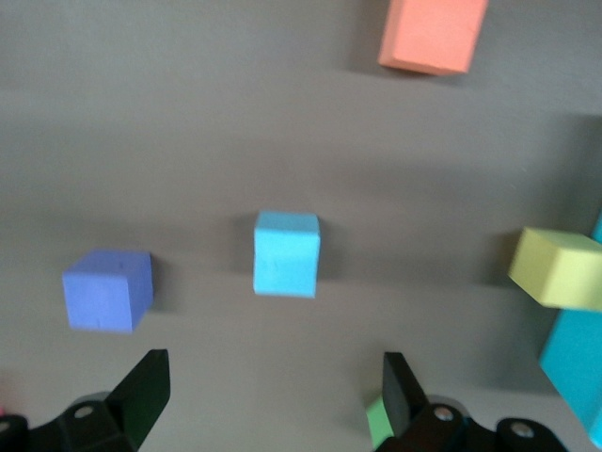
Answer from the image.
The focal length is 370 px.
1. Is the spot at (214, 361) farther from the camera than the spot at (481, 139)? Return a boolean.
True
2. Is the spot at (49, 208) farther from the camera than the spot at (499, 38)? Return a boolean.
True
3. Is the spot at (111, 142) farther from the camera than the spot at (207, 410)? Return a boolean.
False
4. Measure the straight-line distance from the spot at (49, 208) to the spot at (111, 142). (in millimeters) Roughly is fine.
103 millimeters.
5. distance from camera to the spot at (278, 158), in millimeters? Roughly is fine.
362 millimeters.
